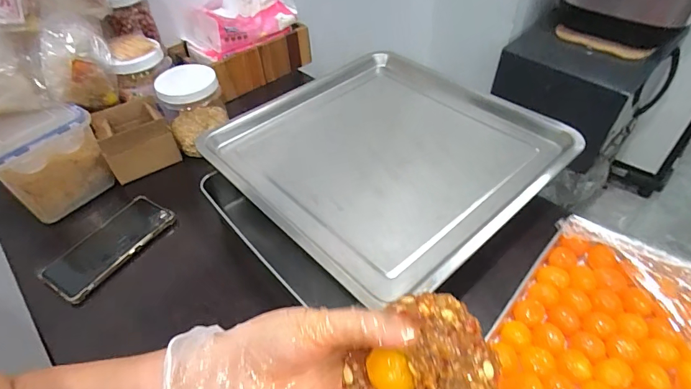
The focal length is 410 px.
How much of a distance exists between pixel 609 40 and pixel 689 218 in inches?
38.59

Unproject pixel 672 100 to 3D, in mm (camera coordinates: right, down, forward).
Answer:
(1089, -312, 1364)

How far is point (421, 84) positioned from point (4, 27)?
1.953 ft

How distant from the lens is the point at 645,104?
4.291 ft

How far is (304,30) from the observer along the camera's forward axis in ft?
2.860

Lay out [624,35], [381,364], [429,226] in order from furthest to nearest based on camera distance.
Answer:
[624,35] → [429,226] → [381,364]

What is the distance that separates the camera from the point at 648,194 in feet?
5.457

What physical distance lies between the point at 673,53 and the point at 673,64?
0.162 ft

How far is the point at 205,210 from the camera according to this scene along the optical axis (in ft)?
2.276

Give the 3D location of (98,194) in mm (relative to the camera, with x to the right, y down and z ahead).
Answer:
(-384, 0, 637)

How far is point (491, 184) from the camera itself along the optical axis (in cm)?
51.7

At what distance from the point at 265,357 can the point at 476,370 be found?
0.123 metres

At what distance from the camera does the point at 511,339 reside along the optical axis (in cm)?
42.8

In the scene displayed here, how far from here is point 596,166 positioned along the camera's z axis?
141.2 cm

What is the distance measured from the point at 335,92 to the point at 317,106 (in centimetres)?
4.5

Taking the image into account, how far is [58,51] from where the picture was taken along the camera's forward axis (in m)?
0.577

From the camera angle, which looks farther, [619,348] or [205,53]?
[205,53]

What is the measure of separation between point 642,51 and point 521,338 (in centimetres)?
103.9

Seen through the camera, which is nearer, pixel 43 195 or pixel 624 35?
pixel 43 195

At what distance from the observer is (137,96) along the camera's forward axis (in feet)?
2.171

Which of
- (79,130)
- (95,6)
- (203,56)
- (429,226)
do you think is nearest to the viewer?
(429,226)

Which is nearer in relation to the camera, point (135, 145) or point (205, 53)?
point (135, 145)

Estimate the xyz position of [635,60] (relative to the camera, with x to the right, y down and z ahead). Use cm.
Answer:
(77.5, -35.8, 109.4)
